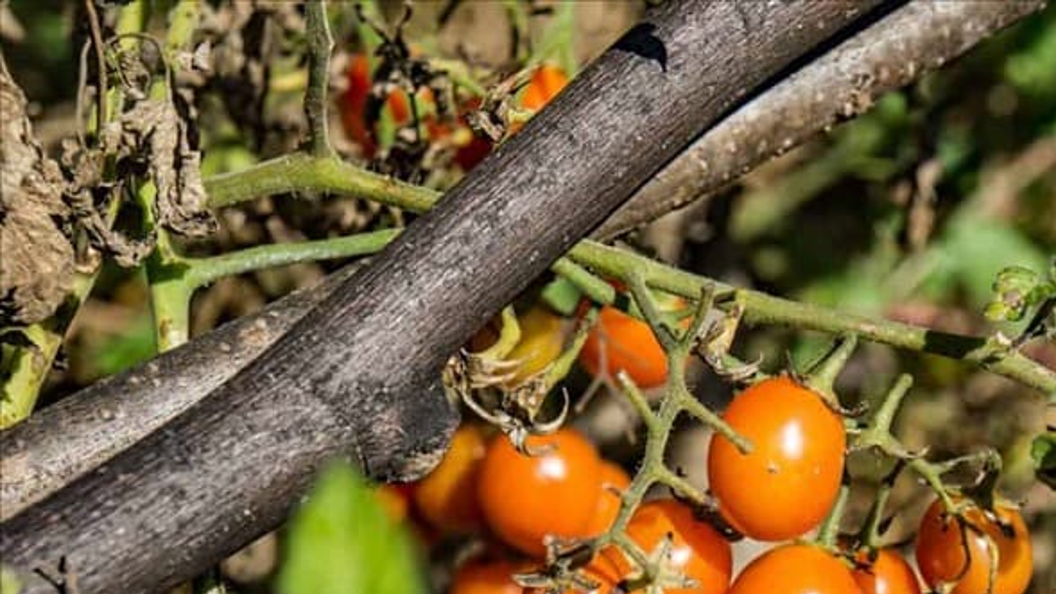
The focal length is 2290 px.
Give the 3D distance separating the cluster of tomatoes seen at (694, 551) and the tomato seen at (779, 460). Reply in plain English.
Estimated: 3.8 centimeters.
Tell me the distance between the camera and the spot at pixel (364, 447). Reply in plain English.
38.8 centimeters.
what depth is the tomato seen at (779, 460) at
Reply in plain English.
Close to 40.6 centimeters.
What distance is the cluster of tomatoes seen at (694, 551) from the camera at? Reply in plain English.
Somewhere near 43.6 centimeters.
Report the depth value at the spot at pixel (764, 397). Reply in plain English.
The camera is 41.4 centimeters from the spot at pixel (764, 397).
